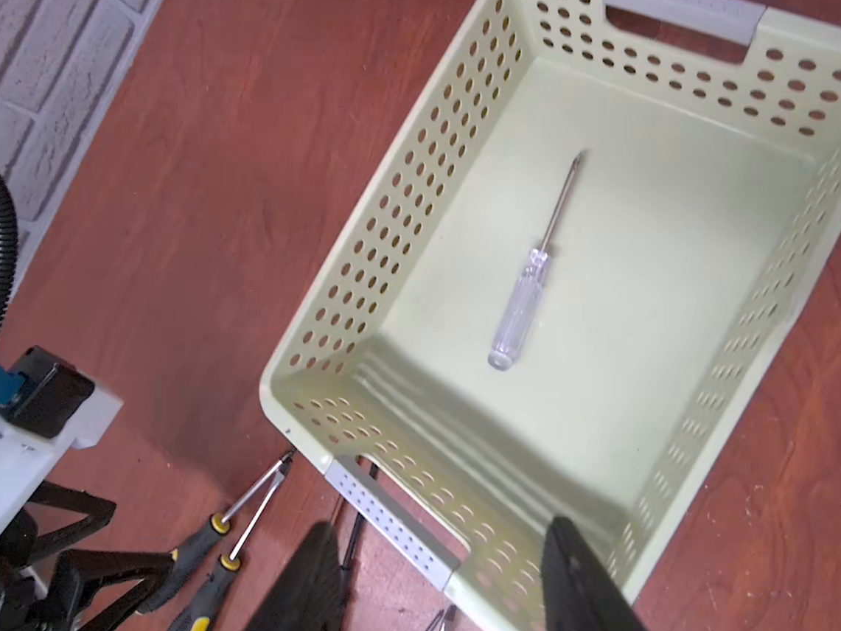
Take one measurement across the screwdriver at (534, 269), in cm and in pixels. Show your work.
Physical size ≈ 14.4 cm
Edge pixels: (499, 369), (577, 154)
Size in pixels = √((577 − 499)² + (369 − 154)²) = 229 px
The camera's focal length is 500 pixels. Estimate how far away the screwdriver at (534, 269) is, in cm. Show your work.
Distance from the camera = focal length × physical size ÷ size in pixels = 500 × 14.4 ÷ 229 = 31.4 cm
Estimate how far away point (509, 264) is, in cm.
34.0
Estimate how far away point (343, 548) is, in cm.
33.8
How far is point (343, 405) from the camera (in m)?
0.332
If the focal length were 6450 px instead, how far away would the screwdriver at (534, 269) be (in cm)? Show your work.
Distance from the camera = focal length × physical size ÷ size in pixels = 6450 × 14.4 ÷ 229 = 405.6 cm
